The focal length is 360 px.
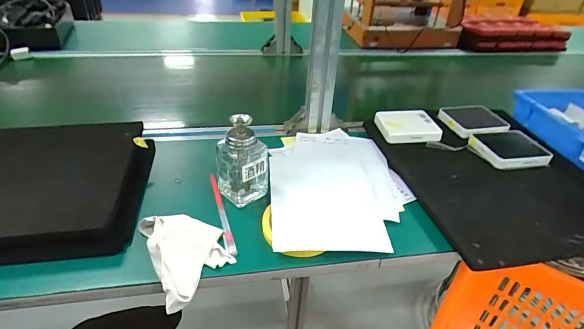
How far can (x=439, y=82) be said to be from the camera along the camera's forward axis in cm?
111.7

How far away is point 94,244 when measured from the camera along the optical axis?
393 mm

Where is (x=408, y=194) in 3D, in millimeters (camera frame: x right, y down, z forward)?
(168, 43, 519)

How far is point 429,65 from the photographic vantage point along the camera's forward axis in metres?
1.035

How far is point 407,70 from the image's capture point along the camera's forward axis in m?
1.018

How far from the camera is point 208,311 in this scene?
1.169 metres

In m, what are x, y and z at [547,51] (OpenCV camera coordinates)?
(0.799, -0.354, 1.129)

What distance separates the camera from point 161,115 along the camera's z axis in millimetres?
905

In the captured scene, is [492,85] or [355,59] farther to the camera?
[492,85]

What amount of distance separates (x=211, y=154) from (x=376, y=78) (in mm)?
584

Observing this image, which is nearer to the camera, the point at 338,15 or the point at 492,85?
the point at 338,15

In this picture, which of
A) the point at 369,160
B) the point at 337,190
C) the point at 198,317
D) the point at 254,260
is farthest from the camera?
the point at 198,317

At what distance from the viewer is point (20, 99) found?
3.141ft

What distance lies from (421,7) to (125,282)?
4.015 ft

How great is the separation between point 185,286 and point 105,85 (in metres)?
0.771

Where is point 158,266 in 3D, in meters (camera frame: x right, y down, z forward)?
(-0.142, 0.108, 0.383)

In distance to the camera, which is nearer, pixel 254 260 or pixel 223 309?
pixel 254 260

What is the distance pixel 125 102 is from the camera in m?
0.945

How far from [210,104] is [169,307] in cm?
54.6

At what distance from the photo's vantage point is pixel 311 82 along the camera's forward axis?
1.948 feet

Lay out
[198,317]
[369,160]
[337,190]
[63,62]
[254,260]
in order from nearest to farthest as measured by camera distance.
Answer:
[254,260] → [337,190] → [369,160] → [63,62] → [198,317]

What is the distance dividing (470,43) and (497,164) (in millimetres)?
661

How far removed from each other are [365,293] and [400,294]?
0.117 metres
